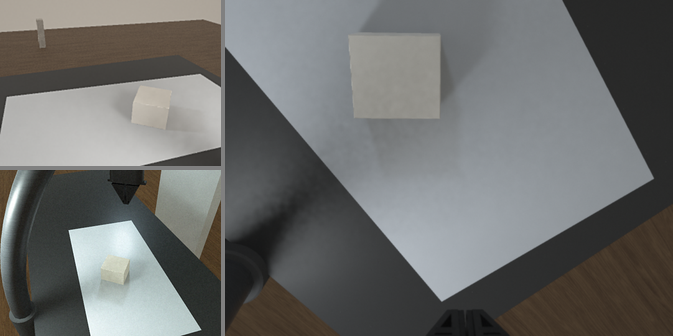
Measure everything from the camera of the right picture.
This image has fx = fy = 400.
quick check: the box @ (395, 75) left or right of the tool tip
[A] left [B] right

[A]

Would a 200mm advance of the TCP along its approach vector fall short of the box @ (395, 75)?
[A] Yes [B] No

[A]

